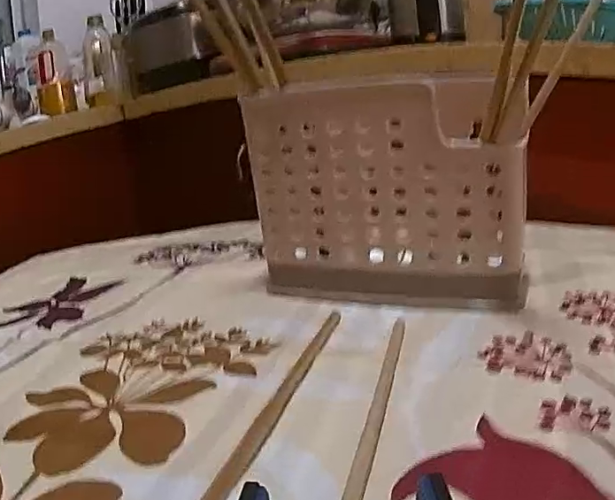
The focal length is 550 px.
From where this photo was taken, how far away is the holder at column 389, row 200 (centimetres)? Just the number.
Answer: 33.4
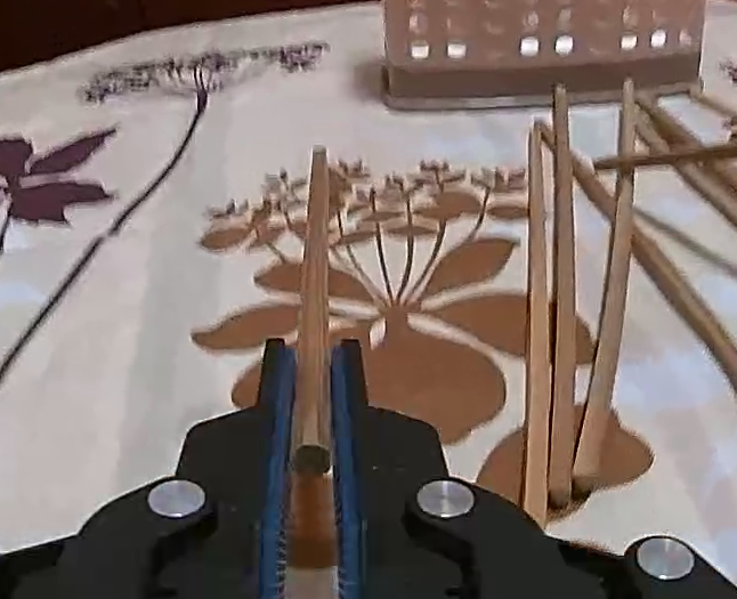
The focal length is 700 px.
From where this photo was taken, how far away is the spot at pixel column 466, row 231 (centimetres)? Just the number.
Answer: 27.3
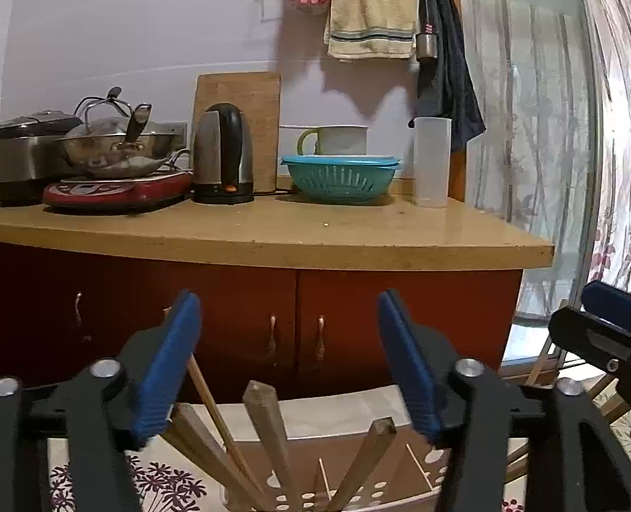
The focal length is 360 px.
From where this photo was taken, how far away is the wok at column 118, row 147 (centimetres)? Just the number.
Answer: 65.6
